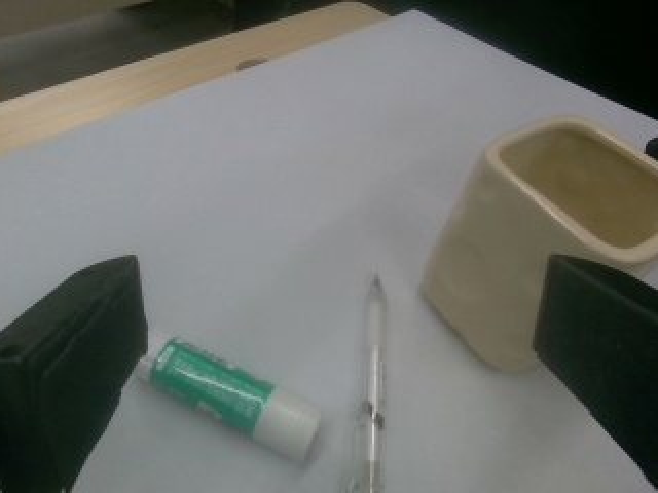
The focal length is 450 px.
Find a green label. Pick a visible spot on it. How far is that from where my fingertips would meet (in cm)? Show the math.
Where the fingertips would meet: pixel (334, 276), depth ≈ 11.4 cm
Green label: pixel (198, 376), depth ≈ 20.7 cm
Forward = object depth − fingertip depth = 20.7 − 11.4 = 9.3 cm
Right of the fingertips ≈ -5.5 cm
Down from the fingertips ≈ 5.3 cm
Distance = √(forward² + right² + down²) = √(9.3² + (-5.5)² + 5.3²) = 12.0 cm
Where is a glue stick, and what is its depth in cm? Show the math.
Position in the image: (243, 401)
Edge pixels: (216, 418), (240, 370)
Apparent span = √((240 − 216)² + (418 − 370)²) = 54 px
Physical span ≈ 2.4 cm
Depth = focal length × physical span ÷ apparent span = 450 × 2.4 ÷ 54 = 20.0 cm
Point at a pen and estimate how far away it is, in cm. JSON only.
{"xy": [373, 413], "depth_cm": 21.9}
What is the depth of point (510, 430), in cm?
22.9
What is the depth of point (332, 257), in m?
0.293
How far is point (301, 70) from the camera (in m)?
0.448
